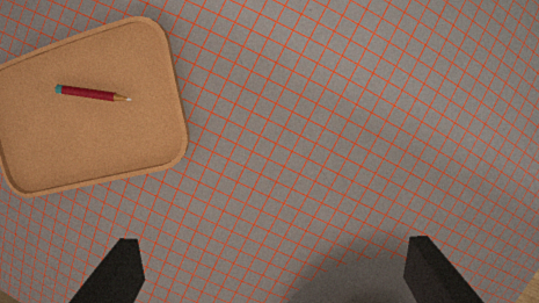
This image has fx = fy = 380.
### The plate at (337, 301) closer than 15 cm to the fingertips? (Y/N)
N.

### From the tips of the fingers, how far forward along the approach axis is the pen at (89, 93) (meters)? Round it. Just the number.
0.24

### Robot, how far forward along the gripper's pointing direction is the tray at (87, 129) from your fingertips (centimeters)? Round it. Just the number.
25

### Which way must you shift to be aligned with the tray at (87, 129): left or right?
left

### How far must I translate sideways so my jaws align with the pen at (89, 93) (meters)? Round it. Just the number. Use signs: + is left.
0.18

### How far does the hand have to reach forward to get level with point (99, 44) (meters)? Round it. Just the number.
0.25

